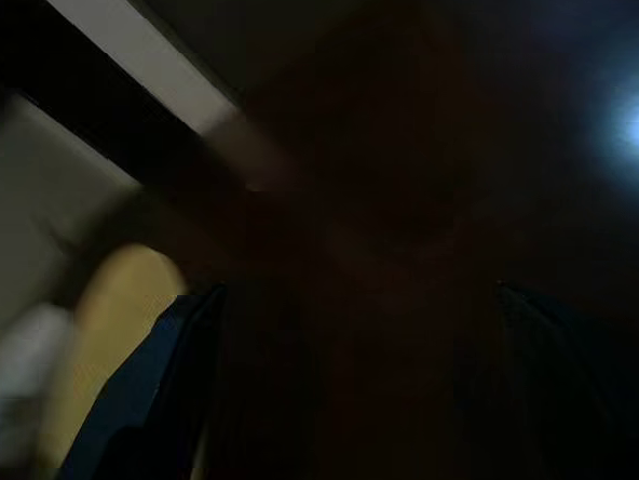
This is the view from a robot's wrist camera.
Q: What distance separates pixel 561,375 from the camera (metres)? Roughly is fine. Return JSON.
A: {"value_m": 0.08}
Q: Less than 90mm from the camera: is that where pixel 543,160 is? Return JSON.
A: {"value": false}
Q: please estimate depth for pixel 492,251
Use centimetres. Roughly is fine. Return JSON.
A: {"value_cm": 18}
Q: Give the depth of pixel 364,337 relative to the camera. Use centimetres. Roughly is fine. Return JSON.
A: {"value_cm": 20}
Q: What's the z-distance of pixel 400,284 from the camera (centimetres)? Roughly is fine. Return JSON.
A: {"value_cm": 20}
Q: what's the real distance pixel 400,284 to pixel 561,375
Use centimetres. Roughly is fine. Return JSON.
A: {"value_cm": 12}
